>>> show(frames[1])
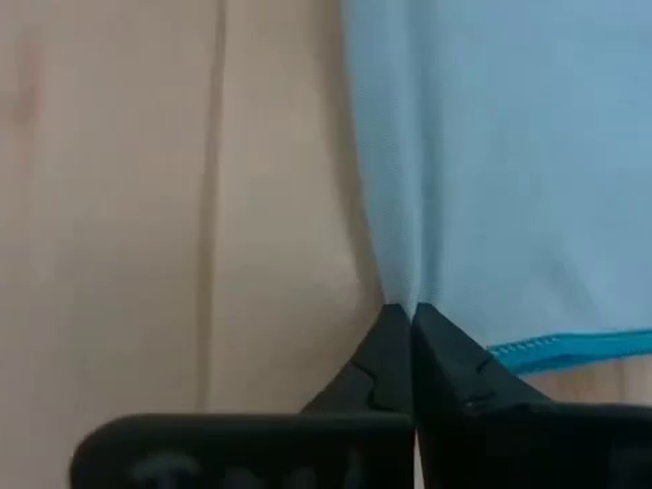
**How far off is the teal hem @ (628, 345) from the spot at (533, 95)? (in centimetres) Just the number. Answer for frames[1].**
8.0

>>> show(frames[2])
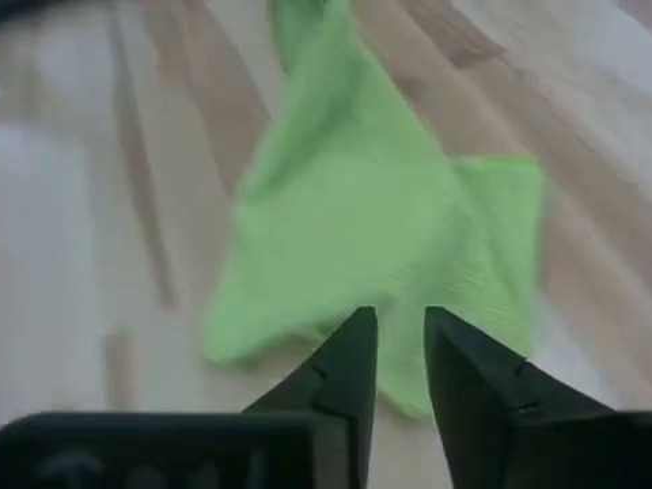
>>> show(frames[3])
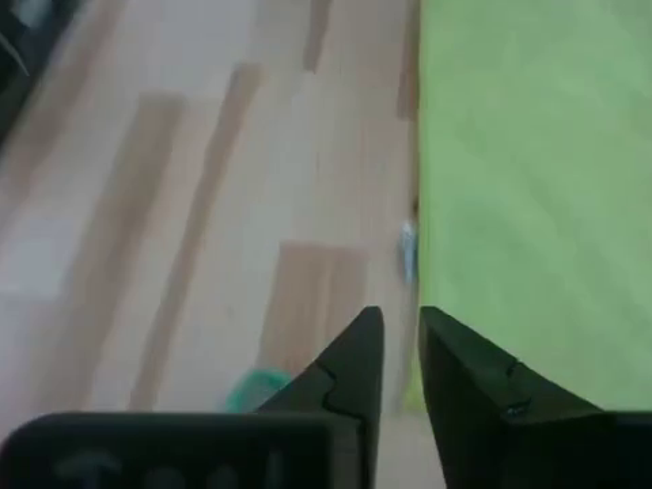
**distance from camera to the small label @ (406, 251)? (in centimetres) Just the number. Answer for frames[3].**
18.7

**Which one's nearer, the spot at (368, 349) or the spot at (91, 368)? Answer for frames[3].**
spot at (368, 349)

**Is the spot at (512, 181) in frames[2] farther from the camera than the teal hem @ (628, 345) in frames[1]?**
Yes.

